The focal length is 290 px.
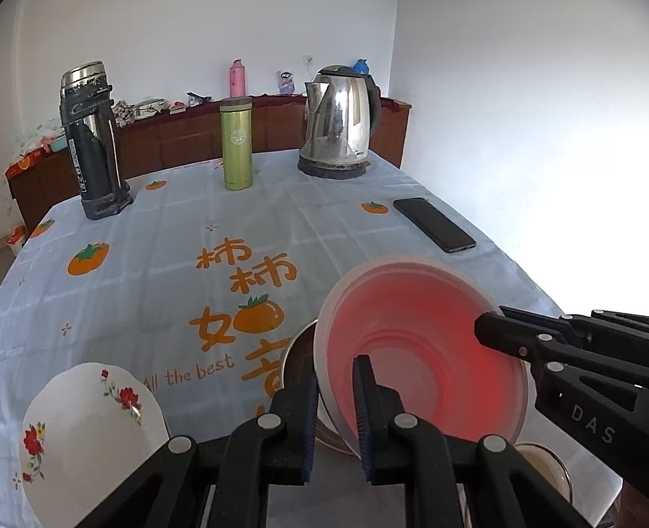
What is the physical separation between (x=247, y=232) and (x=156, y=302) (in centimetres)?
17.9

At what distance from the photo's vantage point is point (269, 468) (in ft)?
0.194

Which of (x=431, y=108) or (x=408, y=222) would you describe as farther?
(x=431, y=108)

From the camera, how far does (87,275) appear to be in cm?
34.5

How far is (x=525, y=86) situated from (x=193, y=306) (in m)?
1.871

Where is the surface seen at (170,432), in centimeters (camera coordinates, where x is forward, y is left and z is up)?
(19.7, 13.5, -14.2)

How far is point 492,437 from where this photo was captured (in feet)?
0.196

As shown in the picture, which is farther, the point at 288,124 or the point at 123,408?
the point at 288,124

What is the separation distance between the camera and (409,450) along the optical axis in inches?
2.49

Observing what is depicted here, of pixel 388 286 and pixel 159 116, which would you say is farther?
pixel 159 116

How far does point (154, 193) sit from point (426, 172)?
216.1cm

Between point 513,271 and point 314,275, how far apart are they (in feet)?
1.048

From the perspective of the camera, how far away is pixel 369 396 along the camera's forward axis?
0.085 metres

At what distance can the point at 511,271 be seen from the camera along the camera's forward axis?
1.323 feet

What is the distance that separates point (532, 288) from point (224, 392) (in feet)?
1.453

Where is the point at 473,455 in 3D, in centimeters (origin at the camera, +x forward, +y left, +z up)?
(5.9, -4.0, -5.1)

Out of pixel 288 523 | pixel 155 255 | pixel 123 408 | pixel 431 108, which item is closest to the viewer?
pixel 288 523

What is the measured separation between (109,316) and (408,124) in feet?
8.573

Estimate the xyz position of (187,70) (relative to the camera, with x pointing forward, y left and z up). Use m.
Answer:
(1.837, 1.126, 1.614)

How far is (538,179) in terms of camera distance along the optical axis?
4.144ft

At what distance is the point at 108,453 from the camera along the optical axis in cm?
16.4

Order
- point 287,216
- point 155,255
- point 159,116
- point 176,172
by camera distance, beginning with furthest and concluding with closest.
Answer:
point 159,116 → point 176,172 → point 287,216 → point 155,255

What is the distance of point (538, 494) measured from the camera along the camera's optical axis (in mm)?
37
